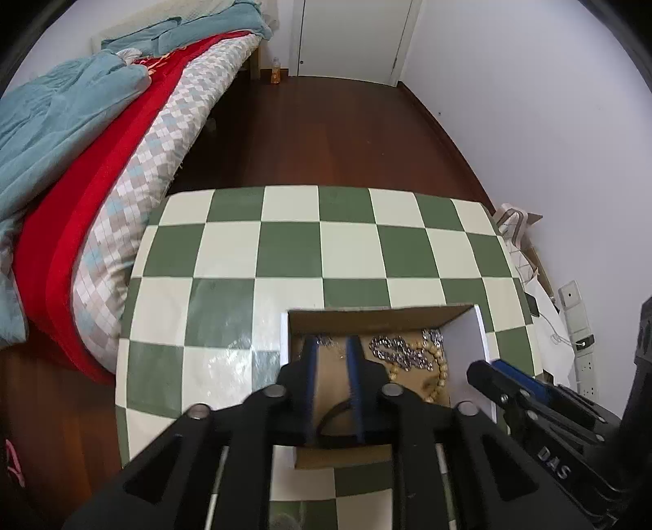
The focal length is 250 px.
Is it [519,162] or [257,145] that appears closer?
[519,162]

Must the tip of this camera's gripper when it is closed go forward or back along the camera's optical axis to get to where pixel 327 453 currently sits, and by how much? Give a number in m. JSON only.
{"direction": "forward", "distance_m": 0.043}

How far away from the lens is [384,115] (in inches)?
53.59

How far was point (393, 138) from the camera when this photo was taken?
1228 millimetres

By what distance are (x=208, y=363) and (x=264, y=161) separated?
3.258 feet

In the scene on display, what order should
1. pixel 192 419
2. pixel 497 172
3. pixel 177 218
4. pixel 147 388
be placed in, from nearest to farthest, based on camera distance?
pixel 192 419, pixel 147 388, pixel 177 218, pixel 497 172

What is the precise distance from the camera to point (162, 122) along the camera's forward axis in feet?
1.266

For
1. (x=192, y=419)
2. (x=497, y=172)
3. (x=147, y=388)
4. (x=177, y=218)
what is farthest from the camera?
(x=497, y=172)

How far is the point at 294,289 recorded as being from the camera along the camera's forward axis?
0.271 meters

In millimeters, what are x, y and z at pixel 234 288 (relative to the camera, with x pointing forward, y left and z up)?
(262, 103, -13)

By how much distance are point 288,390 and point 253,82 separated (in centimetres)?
214.6

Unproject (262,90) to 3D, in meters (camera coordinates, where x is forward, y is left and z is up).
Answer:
(1.386, 0.470, 1.336)

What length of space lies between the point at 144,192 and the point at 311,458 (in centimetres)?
44.3

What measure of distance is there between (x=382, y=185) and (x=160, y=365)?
103.4 centimetres

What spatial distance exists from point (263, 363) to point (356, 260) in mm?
158

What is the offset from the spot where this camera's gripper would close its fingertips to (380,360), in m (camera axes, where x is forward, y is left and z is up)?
(0.115, -0.055, -0.052)

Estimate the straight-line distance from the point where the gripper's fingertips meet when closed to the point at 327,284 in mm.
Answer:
150

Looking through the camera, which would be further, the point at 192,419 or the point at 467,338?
the point at 467,338

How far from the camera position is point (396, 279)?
0.962ft

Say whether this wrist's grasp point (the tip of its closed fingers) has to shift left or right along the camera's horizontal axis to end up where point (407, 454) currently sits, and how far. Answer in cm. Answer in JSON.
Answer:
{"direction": "right", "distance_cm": 2.1}

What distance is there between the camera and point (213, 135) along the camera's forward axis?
3.523 feet

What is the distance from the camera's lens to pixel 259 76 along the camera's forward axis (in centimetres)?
148.3

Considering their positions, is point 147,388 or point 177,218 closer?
point 147,388

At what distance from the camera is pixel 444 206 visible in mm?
366

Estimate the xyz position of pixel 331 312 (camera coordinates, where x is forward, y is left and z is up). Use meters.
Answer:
(0.192, -0.002, -0.028)

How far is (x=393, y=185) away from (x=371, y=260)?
85.7cm

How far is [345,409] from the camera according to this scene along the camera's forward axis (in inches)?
8.58
